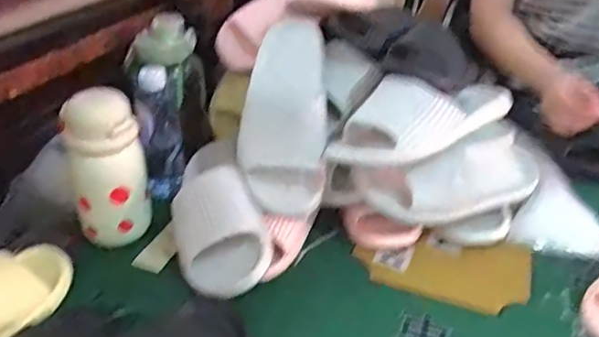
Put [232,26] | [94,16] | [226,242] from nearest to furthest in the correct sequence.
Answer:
[226,242] < [94,16] < [232,26]

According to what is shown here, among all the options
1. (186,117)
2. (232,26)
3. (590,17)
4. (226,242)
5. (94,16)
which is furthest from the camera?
(590,17)

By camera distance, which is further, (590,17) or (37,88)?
(590,17)

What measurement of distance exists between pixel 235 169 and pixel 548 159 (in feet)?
1.589

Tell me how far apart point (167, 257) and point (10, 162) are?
228 millimetres

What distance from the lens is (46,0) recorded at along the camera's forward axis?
2.199 ft

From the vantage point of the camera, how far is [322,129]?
2.126 feet

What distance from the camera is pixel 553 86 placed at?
36.78 inches

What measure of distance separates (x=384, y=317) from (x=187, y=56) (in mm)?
457

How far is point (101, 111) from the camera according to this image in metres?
0.588

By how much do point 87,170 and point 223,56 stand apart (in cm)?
37.0

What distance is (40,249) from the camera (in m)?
0.630

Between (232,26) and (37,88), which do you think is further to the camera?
(232,26)

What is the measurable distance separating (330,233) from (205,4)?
49.1 cm

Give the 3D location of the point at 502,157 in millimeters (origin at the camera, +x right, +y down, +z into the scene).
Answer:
(297, -15, 789)

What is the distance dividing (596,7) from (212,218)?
0.882 meters

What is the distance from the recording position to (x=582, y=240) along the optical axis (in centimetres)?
70.2

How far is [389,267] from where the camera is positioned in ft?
2.206

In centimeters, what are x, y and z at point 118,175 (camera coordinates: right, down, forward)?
(-21.2, 0.8, 63.4)

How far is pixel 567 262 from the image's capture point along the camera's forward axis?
684 millimetres

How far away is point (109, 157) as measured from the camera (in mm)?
615

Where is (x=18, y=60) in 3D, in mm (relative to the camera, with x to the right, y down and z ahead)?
(-319, -122, 617)
